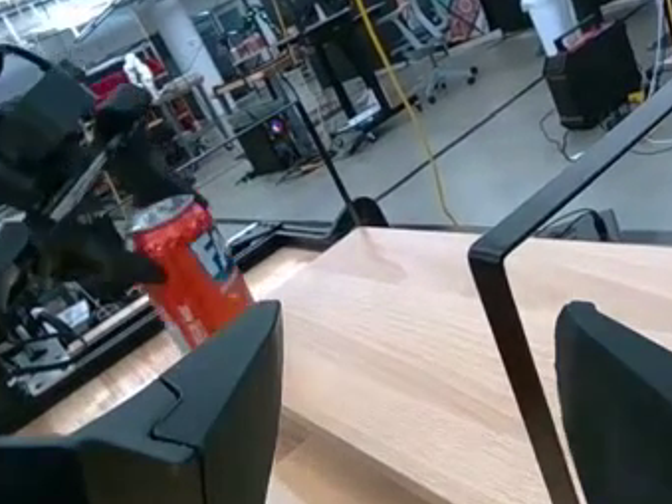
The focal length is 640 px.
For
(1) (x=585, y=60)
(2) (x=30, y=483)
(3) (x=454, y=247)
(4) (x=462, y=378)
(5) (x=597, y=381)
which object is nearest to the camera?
(2) (x=30, y=483)

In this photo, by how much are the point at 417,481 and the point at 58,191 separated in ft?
0.997

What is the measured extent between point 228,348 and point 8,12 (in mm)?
4897

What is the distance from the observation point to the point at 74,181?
1.440ft

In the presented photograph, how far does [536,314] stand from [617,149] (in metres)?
0.177

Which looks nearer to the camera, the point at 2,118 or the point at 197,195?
the point at 2,118

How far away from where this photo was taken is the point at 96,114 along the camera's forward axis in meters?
0.463

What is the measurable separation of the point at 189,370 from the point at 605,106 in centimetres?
370.3

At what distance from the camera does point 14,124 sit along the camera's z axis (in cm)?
41.2

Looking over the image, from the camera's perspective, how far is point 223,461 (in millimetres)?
70

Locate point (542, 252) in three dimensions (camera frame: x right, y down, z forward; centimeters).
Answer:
(13.0, 0.0, 39.8)

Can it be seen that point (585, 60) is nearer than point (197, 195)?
No

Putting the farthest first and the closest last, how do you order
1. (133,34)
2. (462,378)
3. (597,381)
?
(133,34)
(462,378)
(597,381)

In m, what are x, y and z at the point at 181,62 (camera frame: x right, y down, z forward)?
(-1.109, -1.369, 4.588)

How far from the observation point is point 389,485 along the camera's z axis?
34.9cm

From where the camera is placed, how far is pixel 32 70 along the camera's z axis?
1.365 ft

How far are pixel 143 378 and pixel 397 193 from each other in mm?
2965

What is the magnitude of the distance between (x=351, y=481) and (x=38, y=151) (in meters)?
0.289

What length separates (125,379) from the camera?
26.57 inches

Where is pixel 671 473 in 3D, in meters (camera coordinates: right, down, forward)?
(0.037, 0.024, 0.070)

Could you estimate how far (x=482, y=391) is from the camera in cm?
31.0

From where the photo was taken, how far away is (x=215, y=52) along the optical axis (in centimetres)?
460.4
